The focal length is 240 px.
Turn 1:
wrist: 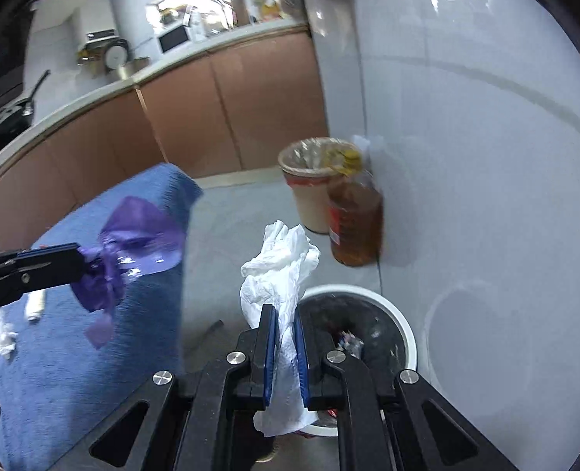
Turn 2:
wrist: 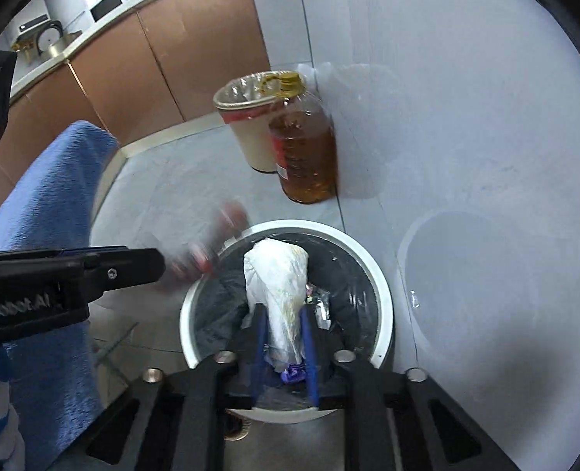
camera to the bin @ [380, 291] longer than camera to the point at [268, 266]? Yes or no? yes
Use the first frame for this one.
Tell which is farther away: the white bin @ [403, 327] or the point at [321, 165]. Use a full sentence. Given the white bin @ [403, 327] and the point at [321, 165], the farther one from the lens is the point at [321, 165].
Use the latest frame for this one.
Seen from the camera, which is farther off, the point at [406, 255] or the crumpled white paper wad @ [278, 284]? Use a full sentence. Depth comparison of the point at [406, 255] and the crumpled white paper wad @ [278, 284]: the farther is the point at [406, 255].
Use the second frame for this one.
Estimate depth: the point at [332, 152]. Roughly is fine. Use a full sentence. The camera sees the point at [332, 152] at a depth of 56 cm.
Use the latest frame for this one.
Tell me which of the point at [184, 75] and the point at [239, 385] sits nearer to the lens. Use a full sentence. When the point at [184, 75] and the point at [239, 385] are compared by distance to the camera, the closer is the point at [239, 385].
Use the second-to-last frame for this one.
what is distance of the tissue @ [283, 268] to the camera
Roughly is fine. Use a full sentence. The distance from the camera to the tissue @ [283, 268] is 14 cm.
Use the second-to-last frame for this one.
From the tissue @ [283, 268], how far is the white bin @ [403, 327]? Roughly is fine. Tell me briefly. Straight-line distance, the tissue @ [283, 268] to the white bin @ [403, 327]: 28 cm.
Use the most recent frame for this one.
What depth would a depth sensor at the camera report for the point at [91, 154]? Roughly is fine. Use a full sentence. Relative to the camera, the point at [91, 154] sits at a depth of 25 cm.
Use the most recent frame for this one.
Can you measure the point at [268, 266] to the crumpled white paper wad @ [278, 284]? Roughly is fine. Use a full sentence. The segment joining the point at [268, 266] and the crumpled white paper wad @ [278, 284] has a length of 1 cm.
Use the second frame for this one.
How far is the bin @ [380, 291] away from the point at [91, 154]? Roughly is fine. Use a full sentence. The real-world distance between the bin @ [380, 291] and the point at [91, 154] is approximately 44 cm.
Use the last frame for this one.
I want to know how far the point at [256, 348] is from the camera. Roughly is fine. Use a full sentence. By my estimate, the point at [256, 348] is 8 cm from the camera.
